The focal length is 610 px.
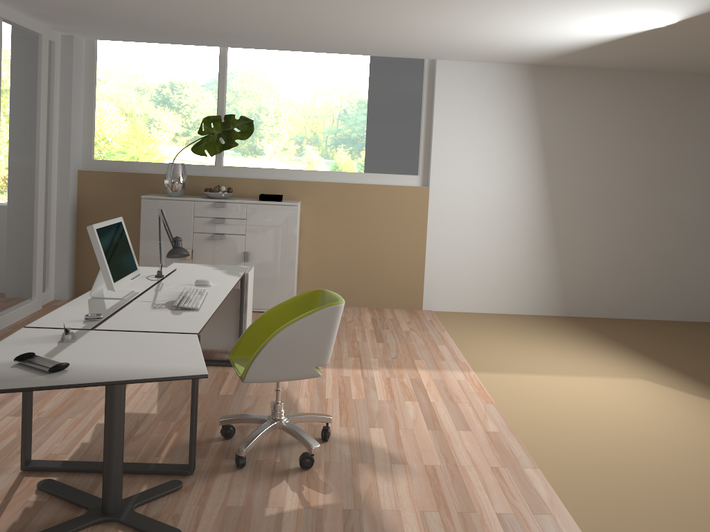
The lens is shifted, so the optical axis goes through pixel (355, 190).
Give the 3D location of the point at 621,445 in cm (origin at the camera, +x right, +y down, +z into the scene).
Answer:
(152, 145, 347)

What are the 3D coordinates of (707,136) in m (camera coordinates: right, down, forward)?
(3.74, -0.57, 6.47)

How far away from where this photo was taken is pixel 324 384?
4.17m

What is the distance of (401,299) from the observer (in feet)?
21.1

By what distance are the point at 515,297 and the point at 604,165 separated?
1.69 metres

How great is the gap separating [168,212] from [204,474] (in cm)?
338

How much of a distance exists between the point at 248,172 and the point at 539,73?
10.5ft

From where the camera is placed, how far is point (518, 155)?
21.0 feet

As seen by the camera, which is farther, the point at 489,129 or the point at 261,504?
the point at 489,129

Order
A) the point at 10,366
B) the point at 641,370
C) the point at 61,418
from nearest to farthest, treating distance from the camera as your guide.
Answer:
1. the point at 10,366
2. the point at 61,418
3. the point at 641,370

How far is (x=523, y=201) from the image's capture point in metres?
6.42

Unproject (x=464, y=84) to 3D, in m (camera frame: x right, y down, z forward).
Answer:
(1.14, -1.10, 6.34)

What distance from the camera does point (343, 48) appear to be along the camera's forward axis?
5969 millimetres

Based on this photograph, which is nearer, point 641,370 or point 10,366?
point 10,366

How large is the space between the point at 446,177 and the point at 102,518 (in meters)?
4.60

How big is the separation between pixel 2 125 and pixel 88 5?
123 cm

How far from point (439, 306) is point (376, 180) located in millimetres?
1495

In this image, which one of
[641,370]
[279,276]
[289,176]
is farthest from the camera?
[289,176]

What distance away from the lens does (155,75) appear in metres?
6.32

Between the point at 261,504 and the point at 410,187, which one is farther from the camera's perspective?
the point at 410,187

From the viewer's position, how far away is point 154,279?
4010mm

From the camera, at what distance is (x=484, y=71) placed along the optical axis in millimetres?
6340

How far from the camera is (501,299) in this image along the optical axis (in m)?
6.47
